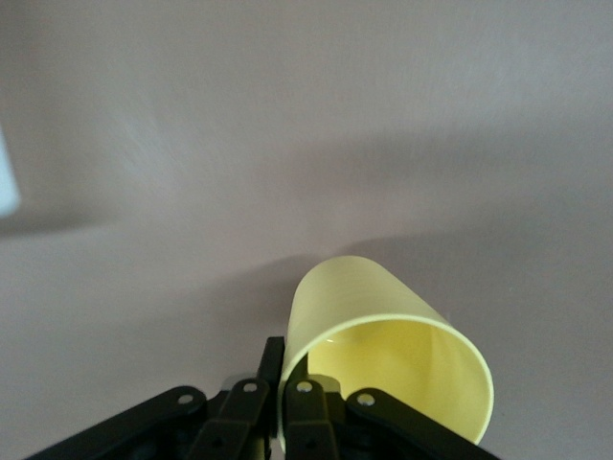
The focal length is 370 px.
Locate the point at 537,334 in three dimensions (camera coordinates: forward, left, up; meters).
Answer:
(0.246, -0.152, -0.067)

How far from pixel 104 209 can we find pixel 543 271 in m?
0.274

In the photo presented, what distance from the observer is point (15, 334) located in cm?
22.8

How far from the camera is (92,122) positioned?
20.6 centimetres

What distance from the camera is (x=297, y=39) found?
203mm

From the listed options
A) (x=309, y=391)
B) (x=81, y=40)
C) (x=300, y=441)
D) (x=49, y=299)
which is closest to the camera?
(x=300, y=441)

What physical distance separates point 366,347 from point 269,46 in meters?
0.180

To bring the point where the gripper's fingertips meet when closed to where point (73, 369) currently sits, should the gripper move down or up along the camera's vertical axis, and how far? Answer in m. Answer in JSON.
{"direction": "down", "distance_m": 0.024}

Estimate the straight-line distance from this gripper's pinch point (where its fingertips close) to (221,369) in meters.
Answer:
0.090

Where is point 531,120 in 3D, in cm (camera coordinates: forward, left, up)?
(21.8, -13.1, 6.7)

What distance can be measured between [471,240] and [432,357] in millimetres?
89

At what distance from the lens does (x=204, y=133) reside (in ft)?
0.691

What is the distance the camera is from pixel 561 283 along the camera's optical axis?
0.239 meters

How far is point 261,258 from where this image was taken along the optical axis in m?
0.226

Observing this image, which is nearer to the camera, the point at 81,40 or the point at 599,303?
the point at 81,40

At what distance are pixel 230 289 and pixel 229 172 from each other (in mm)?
71

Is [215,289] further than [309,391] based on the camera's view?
Yes

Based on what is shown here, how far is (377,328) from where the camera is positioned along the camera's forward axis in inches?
8.86

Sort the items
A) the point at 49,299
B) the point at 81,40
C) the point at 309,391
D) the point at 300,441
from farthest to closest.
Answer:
1. the point at 49,299
2. the point at 81,40
3. the point at 309,391
4. the point at 300,441

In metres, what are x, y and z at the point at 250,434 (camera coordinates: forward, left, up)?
(0.092, 0.015, -0.050)

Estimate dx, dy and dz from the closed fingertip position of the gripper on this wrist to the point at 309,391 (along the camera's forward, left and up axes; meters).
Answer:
(-0.048, -0.010, 0.013)

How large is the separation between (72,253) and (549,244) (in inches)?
11.58

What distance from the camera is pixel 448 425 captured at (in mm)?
149

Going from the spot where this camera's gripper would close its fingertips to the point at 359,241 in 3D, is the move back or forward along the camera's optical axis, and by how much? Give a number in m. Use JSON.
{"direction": "forward", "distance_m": 0.063}

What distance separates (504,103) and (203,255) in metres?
0.199

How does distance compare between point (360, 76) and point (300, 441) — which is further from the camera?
point (360, 76)

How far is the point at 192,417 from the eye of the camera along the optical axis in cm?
10.6
